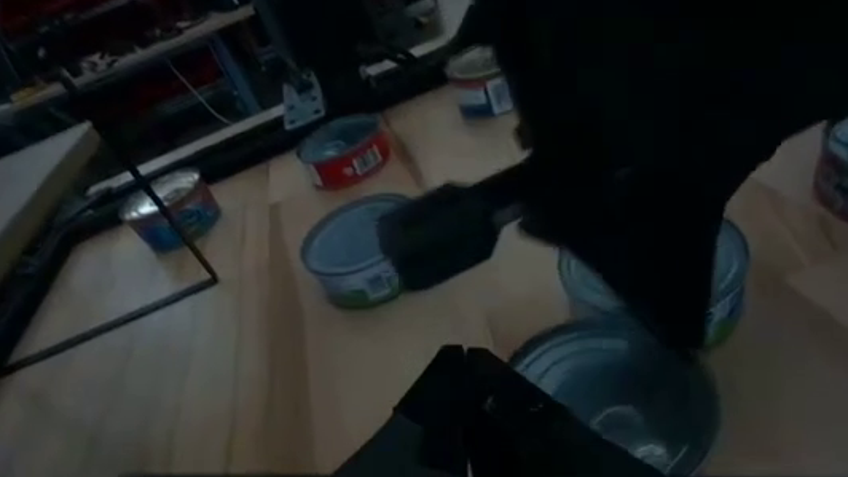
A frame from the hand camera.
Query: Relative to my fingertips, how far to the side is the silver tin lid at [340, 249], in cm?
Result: 7 centimetres to the left
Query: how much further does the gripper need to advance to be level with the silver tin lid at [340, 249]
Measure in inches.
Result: ~9 inches
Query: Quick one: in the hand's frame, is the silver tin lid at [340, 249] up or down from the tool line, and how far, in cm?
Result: 4 centimetres down
